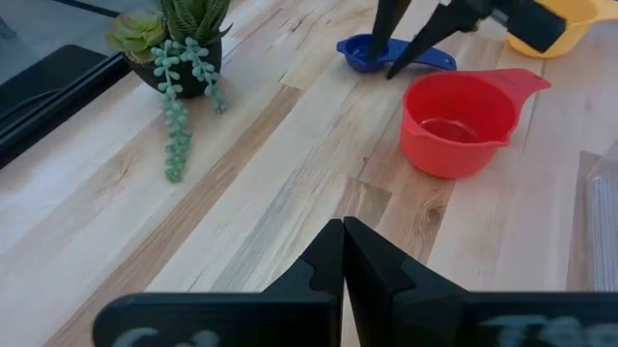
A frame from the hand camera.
Of pixel [487, 205] and the red cup near [454, 126], is the latter farther from the camera? Format: JSON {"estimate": true}
Of pixel [112, 194] and pixel [91, 18], is the latter farther from the camera? Format: JSON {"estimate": true}
Of pixel [90, 151] and pixel [156, 215], is the latter farther from the camera? Format: JSON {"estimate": false}
Of pixel [457, 78] and pixel [218, 93], is the latter farther from the camera? Format: JSON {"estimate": true}
Length of the straight line joining the red cup near [454, 126] and pixel [90, 151]? Report lengths in centimeters. Format: JSON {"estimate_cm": 37}
